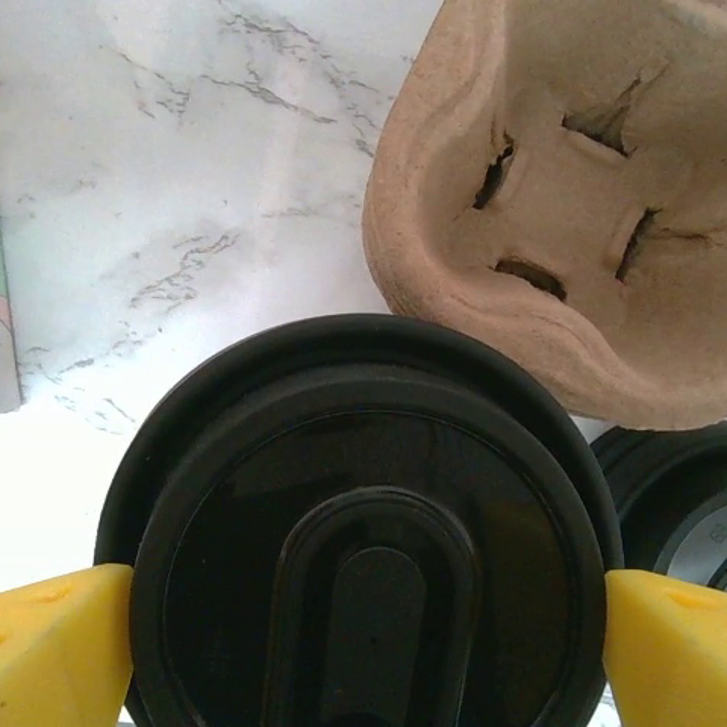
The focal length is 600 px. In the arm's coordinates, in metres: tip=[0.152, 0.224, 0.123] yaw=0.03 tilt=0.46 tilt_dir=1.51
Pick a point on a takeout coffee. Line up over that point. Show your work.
Takeout coffee: pixel (359, 517)
Spot straight below the gripper: (369, 595)
Offset right in the image ≈ -0.002 m
Offset up in the image ≈ 0.014 m
Image right, in the arm's axes = (cos(yaw), sin(yaw)) = (cos(0.03), sin(0.03)) = (1.000, 0.030)
Image up, in the arm's axes = (-sin(yaw), cos(yaw)) = (-0.030, 1.000)
Move = offset right · image right + offset up · image up = -0.002 · (1.000, 0.030) + 0.014 · (-0.030, 1.000) = (-0.002, 0.014) m
Goal = tip + move = (0.152, 0.224) + (-0.002, 0.014) = (0.150, 0.238) m
Distance to move = √((-0.002)² + 0.014²) = 0.014 m
Already lined up (within 0.02 m)? 0.014 < 0.02, so yes
